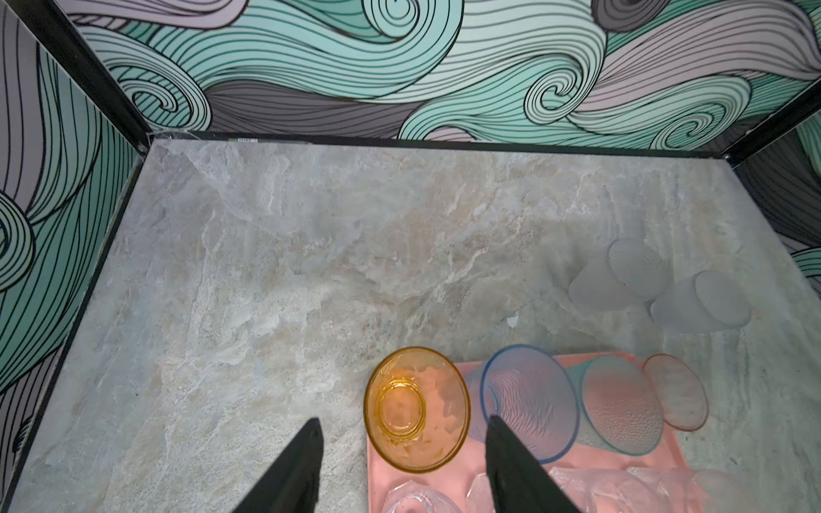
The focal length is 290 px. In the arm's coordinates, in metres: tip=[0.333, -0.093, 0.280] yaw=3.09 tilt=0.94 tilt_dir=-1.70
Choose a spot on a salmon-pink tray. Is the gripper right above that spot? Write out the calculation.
Salmon-pink tray: at (451, 479)
Spot straight below the gripper: (385, 420)
Offset right in the image ≈ 0.083 m
Offset up in the image ≈ -0.058 m
Image right, in the arm's axes = (cos(yaw), sin(yaw)) = (cos(3.09), sin(3.09)) = (-0.999, 0.052)
Image up, in the arm's axes = (-sin(yaw), cos(yaw)) = (-0.052, -0.999)
Move = offset right × image right + offset up × image up = 0.083 × (-0.999, 0.052) + (-0.058) × (-0.052, -0.999) = (-0.080, 0.062) m
Goal = tip + move = (0.333, -0.093) + (-0.080, 0.062) = (0.253, -0.031) m
Distance to move = √((-0.080)² + 0.062²) = 0.101 m
Lined up (within 0.02 m)? 0.101 ≥ 0.02, so no
